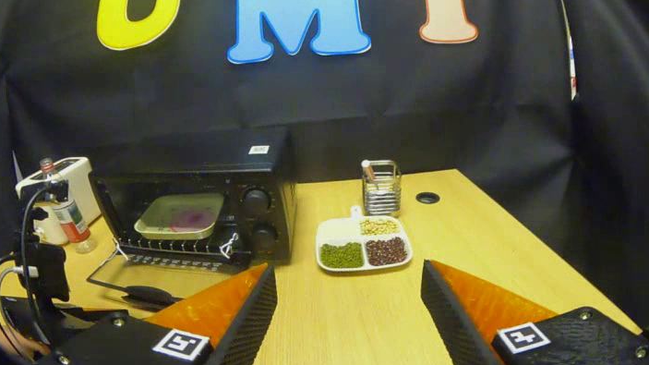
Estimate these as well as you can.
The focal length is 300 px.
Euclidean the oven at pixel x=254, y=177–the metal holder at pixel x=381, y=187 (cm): 28
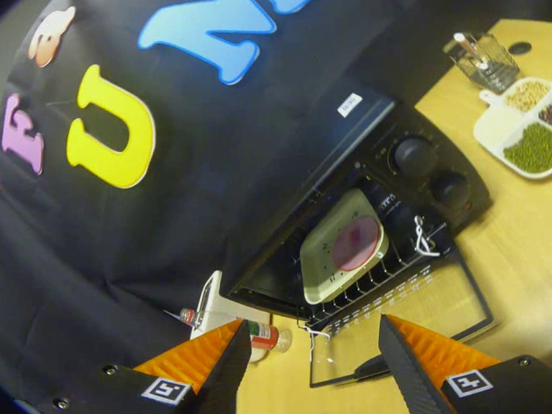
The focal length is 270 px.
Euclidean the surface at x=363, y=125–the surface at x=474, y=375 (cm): 20
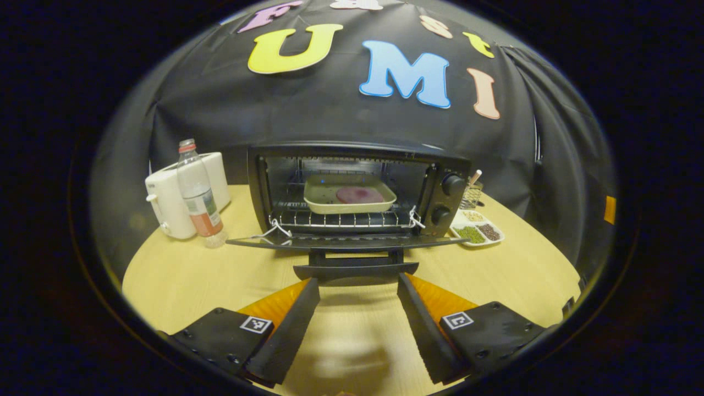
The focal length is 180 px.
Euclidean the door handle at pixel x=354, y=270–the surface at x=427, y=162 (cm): 21
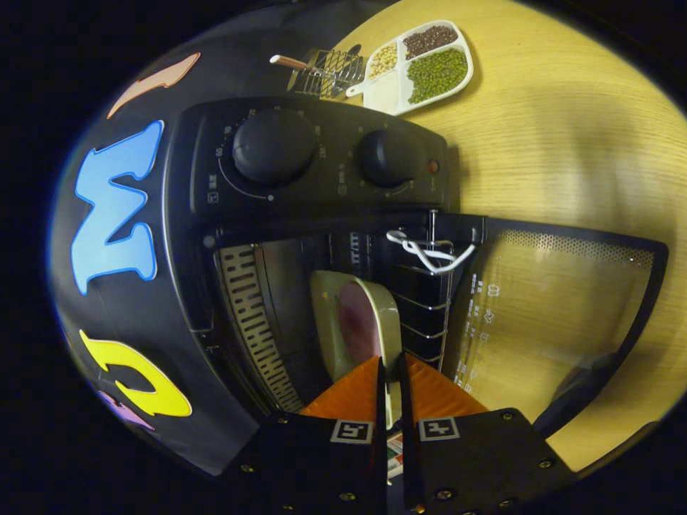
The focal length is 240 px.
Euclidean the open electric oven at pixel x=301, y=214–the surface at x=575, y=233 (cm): 14
